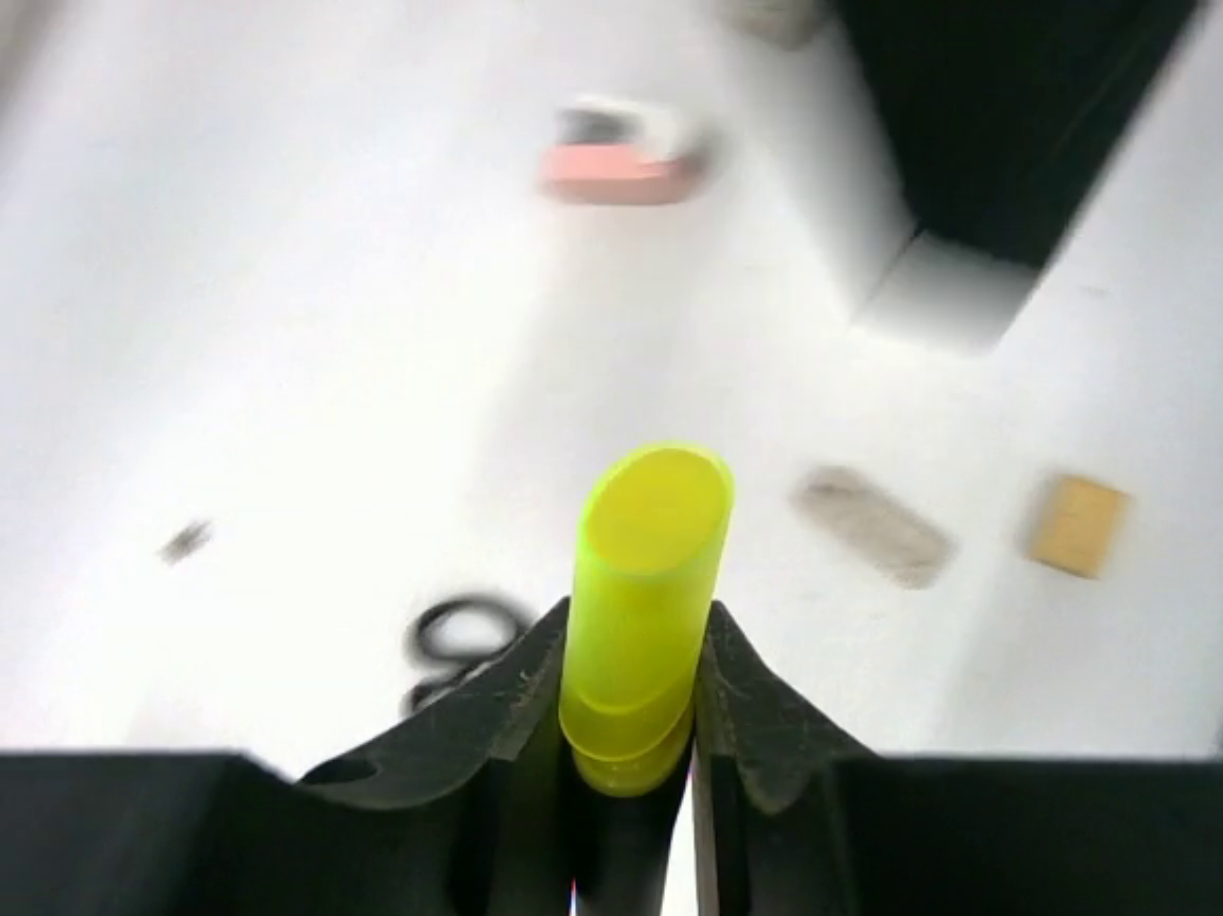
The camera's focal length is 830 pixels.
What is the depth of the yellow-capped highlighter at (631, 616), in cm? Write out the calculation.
Actual size: about 1.5 cm
Endpoints: (571, 605), (702, 629)
Apparent size = sqrt((702 - 571)^2 + (629 - 605)^2) = 133 px
Depth = focal length * actual size / apparent size = 830 * 1.5 / 133 = 9.4 cm
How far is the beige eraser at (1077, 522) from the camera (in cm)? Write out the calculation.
Actual size: about 3.2 cm
Endpoints: (1061, 567), (1093, 482)
Apparent size = sqrt((1093 - 1061)^2 + (567 - 482)^2) = 91 px
Depth = focal length * actual size / apparent size = 830 * 3.2 / 91 = 29.2 cm
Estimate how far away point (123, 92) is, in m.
0.454
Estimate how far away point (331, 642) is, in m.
0.370
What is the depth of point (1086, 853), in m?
0.032
